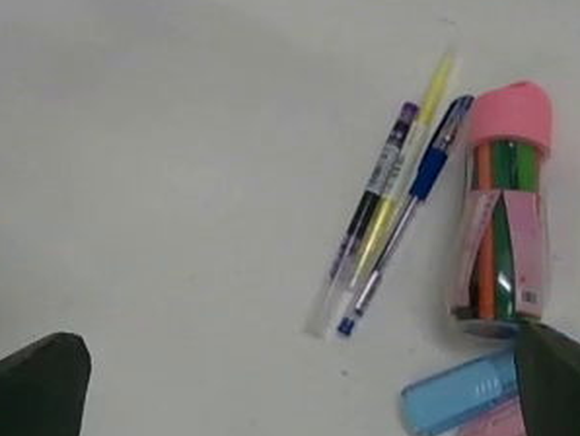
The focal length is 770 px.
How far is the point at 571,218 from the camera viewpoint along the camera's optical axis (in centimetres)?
38.4

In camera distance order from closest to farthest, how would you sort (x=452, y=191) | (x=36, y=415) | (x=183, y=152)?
(x=36, y=415) < (x=452, y=191) < (x=183, y=152)

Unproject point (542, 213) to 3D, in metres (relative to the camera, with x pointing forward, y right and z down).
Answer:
(0.364, 0.121, -0.002)

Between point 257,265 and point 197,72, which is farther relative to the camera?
point 197,72

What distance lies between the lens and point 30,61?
0.56 meters

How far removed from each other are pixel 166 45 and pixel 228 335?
21.0cm

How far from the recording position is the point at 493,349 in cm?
37.4

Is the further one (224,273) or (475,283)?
(224,273)

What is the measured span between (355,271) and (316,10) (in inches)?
6.99

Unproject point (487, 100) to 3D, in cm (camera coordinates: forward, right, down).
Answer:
(38.8, 10.0, -5.9)

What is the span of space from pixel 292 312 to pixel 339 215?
0.198 ft

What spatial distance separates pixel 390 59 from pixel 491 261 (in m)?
0.16

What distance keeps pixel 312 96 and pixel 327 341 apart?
0.15 metres

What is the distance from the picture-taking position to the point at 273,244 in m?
0.44

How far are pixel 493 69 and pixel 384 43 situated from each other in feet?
0.23

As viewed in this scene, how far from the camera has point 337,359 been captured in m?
0.40

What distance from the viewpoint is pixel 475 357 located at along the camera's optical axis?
376 millimetres

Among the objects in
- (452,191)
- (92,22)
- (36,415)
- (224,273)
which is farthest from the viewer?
(92,22)

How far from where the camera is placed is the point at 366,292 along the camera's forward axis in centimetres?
40.4

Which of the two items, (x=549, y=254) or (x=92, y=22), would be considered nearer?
(x=549, y=254)

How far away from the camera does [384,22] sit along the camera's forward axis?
0.47 m

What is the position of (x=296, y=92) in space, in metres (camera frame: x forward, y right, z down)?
(0.472, 0.005, -0.076)

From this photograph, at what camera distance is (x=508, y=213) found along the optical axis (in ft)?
1.16
